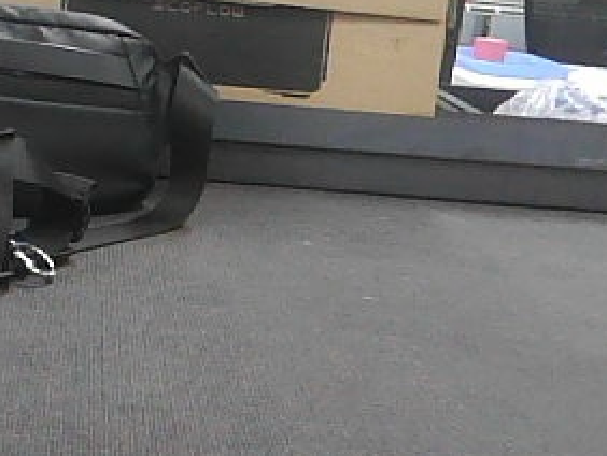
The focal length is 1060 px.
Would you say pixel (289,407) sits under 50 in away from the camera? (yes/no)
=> Yes.
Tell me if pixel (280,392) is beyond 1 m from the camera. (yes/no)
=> No.
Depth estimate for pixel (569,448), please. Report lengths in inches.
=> About 20.8 in from the camera.
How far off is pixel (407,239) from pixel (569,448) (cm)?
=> It comes to 33.9 cm.
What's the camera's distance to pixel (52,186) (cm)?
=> The depth is 68.8 cm.
